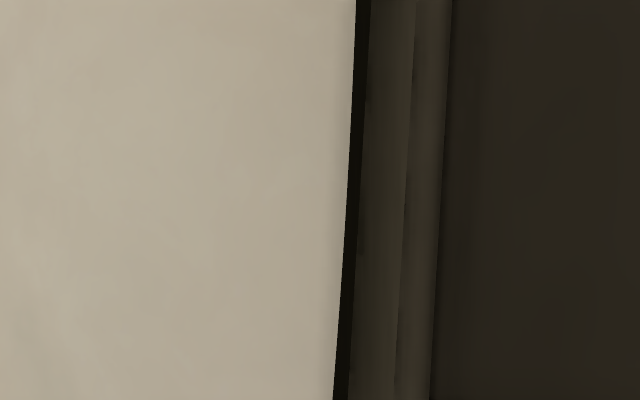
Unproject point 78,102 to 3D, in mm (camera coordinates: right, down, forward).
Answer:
(-304, -123, 425)

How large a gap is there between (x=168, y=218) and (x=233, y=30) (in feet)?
0.783

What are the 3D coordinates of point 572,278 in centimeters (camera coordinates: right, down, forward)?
(11.7, 3.6, 15.6)

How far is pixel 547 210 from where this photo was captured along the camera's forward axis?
18.0 cm

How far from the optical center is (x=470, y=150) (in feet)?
1.034

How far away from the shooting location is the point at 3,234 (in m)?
0.436

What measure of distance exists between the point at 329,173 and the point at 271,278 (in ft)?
0.458

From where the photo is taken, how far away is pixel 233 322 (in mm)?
399

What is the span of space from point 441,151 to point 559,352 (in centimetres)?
29.4

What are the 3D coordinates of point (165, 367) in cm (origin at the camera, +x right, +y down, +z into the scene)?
(-18.7, 20.2, 40.8)

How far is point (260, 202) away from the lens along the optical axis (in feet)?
1.300

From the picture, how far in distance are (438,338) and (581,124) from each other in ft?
1.004

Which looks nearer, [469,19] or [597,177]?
[597,177]

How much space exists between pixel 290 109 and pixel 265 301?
0.741 ft

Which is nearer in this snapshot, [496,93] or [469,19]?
[496,93]

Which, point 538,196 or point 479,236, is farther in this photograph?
point 479,236

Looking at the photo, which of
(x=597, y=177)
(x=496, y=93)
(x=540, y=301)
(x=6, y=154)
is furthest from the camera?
(x=6, y=154)

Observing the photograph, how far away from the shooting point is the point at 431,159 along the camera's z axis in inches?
16.63

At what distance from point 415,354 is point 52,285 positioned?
0.466m

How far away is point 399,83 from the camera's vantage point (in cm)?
37.9

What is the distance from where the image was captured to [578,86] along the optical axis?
0.524 ft

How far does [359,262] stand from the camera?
1.253 ft

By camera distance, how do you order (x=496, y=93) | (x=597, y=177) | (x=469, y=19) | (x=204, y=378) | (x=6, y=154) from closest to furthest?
(x=597, y=177)
(x=496, y=93)
(x=469, y=19)
(x=204, y=378)
(x=6, y=154)
